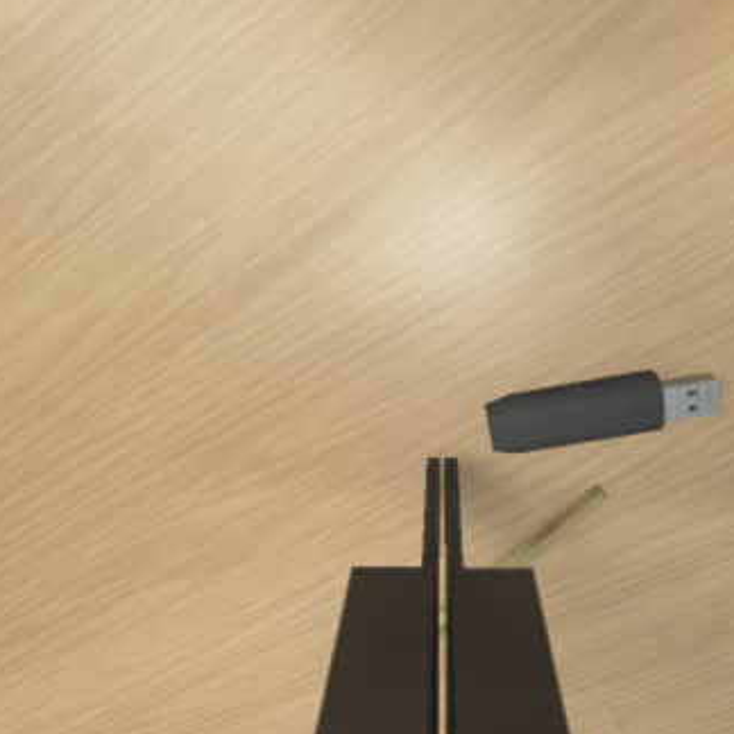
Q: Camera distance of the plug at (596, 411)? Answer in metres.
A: about 0.112 m
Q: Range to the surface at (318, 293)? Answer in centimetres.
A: about 12.5 cm
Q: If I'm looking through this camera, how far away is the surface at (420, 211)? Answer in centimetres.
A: about 11.5 cm
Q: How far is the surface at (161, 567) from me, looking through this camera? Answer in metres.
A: about 0.157 m
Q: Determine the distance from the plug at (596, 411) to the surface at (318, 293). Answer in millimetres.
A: about 66 mm
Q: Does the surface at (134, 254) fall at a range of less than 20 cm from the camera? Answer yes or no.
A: yes
